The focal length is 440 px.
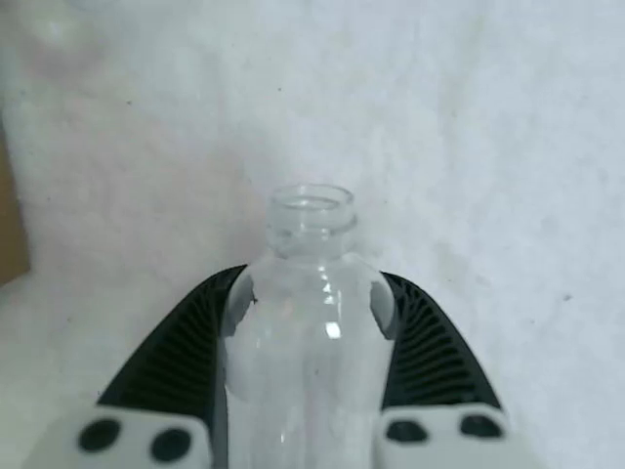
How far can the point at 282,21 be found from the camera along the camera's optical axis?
0.453 feet

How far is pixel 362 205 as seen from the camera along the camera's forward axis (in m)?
0.148

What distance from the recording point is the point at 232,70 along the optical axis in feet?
0.458

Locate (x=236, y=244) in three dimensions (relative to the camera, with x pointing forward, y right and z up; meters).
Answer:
(0.149, -0.028, -0.003)

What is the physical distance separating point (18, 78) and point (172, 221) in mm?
63

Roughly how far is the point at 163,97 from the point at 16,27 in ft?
0.157

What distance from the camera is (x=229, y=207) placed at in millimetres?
146

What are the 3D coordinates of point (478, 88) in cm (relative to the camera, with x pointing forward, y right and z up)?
(14.3, 5.1, 4.7)

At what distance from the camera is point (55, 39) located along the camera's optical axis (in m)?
0.135

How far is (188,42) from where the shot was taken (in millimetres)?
137

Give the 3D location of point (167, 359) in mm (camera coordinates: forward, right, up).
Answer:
(94, -32, -26)

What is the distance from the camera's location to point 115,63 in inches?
5.41

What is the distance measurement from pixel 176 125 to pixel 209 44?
27 millimetres

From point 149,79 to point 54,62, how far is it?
0.029 meters

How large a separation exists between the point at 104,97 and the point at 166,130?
0.021 m

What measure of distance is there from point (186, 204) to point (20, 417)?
9.8 cm

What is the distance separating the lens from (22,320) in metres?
0.150

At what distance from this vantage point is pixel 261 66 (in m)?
0.140
